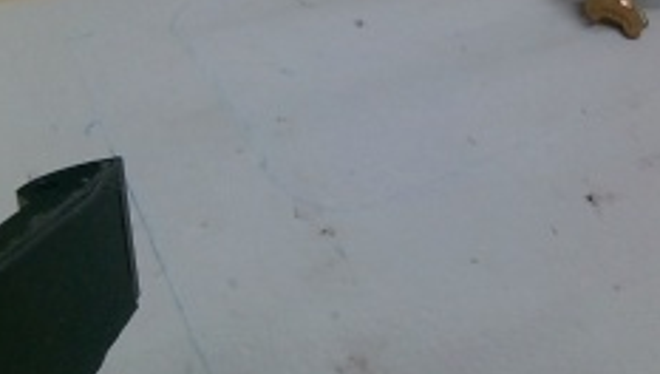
Can you tell me which is farther away, the surface at (264, 307) or the surface at (222, 154)? -> surface at (222, 154)
Compare the depth of the surface at (43, 364) and the surface at (12, 114). Which is farther? -> surface at (12, 114)
What's the camera's distance to the surface at (454, 279)? In cm, please. Digits only. -> 23.0
At what distance from the camera does the surface at (225, 216) appear? In cm, please. Digits only. -> 24.5
How long would a straight line from the surface at (222, 154) to the surface at (12, 114) be? In cm, please. Digits only. -> 9.6
Could you tell me how far apart the surface at (103, 233) and the surface at (264, 307) really are? In cm, please. Digits only. -> 14.8
